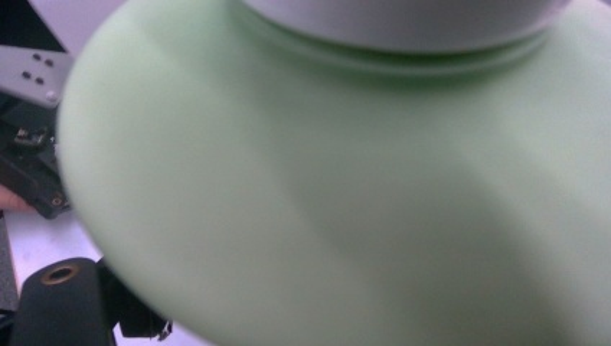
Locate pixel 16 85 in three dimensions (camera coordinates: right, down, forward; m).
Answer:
(-0.192, -0.058, 0.208)

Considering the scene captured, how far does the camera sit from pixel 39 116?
233 millimetres

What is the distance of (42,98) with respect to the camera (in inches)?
8.52

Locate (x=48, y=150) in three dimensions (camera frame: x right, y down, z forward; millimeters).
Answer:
(-200, -17, 242)

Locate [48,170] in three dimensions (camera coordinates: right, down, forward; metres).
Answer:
(-0.195, -0.001, 0.236)

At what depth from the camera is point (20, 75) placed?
0.694ft

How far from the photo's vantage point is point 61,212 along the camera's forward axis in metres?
0.24

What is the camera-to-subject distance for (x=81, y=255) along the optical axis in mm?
272

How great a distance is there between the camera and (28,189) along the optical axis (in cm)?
22.9

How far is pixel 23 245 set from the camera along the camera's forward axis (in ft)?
0.89

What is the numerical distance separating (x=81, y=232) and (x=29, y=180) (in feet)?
0.23

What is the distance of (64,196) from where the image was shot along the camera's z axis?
0.783 ft

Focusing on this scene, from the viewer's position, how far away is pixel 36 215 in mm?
288
